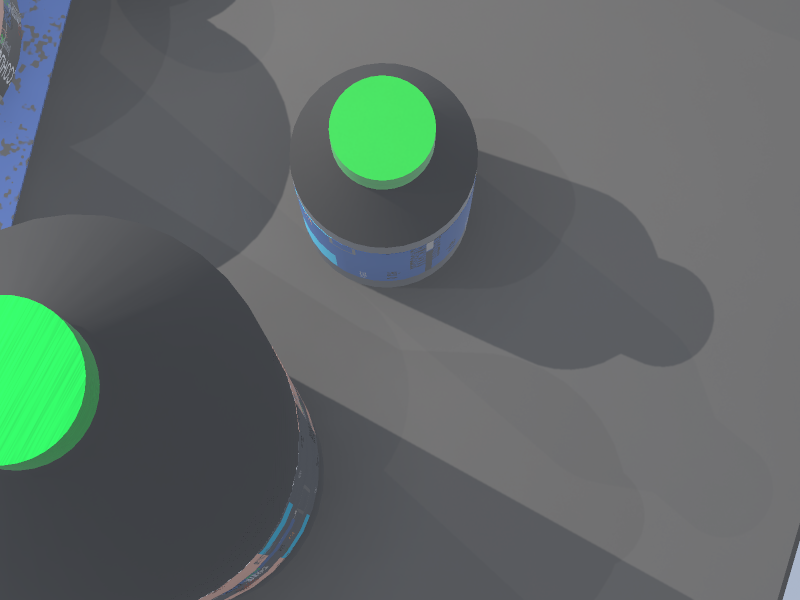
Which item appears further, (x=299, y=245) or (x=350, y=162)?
(x=299, y=245)

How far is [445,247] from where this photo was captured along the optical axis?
626 millimetres

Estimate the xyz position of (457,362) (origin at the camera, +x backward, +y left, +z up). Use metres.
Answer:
(-0.657, -0.019, -0.021)

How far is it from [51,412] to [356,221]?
0.787ft

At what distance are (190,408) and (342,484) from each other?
26.3cm

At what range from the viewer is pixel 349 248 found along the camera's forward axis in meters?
0.595

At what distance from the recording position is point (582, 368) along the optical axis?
2.155 ft

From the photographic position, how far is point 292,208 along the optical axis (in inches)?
26.17

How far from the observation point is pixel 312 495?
59.4cm

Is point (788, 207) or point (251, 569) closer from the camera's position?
point (251, 569)

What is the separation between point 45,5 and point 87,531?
1.074 ft

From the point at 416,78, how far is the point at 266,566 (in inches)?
5.87

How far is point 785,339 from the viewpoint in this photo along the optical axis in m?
0.658

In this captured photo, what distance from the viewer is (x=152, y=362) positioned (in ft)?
1.259

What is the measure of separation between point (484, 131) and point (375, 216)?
10.8cm

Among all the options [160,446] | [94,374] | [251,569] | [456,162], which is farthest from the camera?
[456,162]

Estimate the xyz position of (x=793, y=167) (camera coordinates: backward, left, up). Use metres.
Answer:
(-0.666, -0.133, 0.045)

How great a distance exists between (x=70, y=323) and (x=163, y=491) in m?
0.046

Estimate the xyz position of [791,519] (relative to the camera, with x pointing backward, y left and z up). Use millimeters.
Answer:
(-650, -129, -72)

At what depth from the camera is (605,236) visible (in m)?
0.663

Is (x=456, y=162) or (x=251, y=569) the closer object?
(x=251, y=569)

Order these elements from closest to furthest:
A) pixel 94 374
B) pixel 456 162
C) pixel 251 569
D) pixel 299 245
pixel 94 374
pixel 251 569
pixel 456 162
pixel 299 245

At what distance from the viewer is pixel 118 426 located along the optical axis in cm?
37.2
